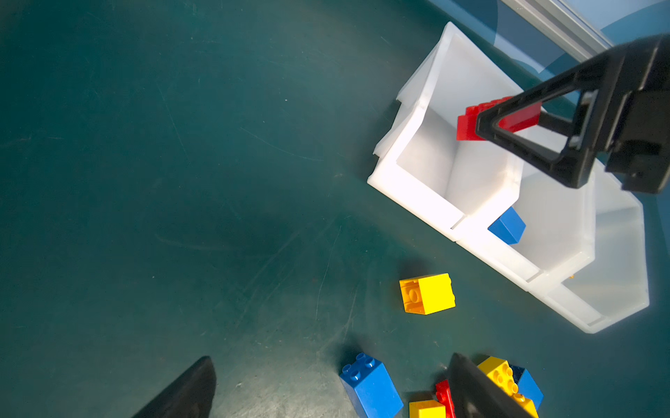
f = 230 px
- Is the blue lego near (366, 379) left or right of the robot hand? Reply in plain English.
- In the photo, the blue lego near (366, 379) is found to the right of the gripper.
- How far do the arm's fingertips sit from the yellow brick near (496, 369)? Reply in plain English.
- Right now, the yellow brick near (496, 369) is 25.4 cm from the gripper tips.
- How much more forward travel do the fingers need to be level with the blue lego near (366, 379)? Reply in plain English.
- Moving straight along its axis, the tool tip reaches the level of the blue lego near (366, 379) after 4.9 cm.
